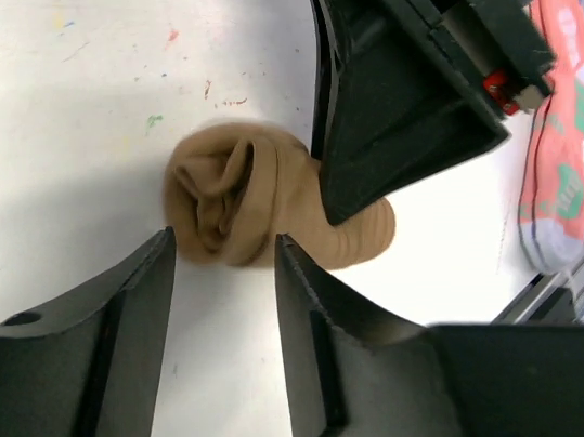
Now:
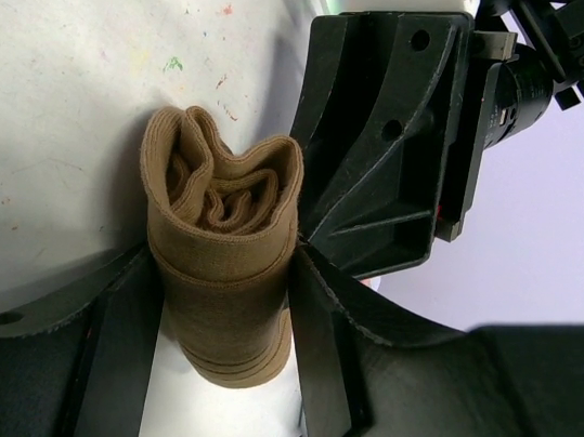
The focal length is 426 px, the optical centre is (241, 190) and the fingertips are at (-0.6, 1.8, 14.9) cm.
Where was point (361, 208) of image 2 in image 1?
[380, 120]
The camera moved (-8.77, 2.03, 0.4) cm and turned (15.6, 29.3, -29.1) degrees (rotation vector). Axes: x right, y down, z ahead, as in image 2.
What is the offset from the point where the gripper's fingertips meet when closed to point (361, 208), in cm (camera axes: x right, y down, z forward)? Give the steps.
Match in image 1: (380, 120)
Lens distortion: small
With the camera's turn undone = (380, 120) rotated by (-15.6, -29.3, 29.1) degrees = (151, 254)
Disparity in x = 151 - 361 = -210 px
Pixels from centre = 151 - 241 = -90 px
Depth = (focal length * move right - pixels from centre * move ahead) / disparity = (426 * (-8.77) - (-90) * 0.4) / (-210) = (-3736.02 - (-36)) / (-210) = -3700.02 / (-210) = 17.6 cm
Right of the camera = (x - centre x) * depth / focal length = (361 - 241) * 17.6 / 426 = 5.0 cm
Down from the camera = (y - centre y) * depth / focal length = (208 - 190) * 17.6 / 426 = 0.7 cm
Offset = (right, down, depth) - fingertips = (5.0, 0.7, 17.6) - (-0.6, 1.8, 14.9) = (5.6, -1.1, 2.7) cm
Is that point where the fingertips would close? no
